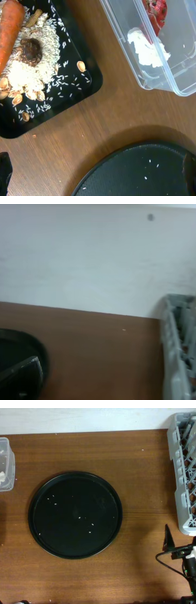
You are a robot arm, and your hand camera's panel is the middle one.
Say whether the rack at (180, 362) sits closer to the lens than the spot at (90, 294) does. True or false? True.
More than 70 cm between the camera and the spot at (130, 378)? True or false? False.
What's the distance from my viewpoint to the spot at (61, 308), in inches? Approx. 27.9 in.
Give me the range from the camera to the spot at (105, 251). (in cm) Approx. 58.6 cm.
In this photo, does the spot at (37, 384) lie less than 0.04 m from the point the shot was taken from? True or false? False.
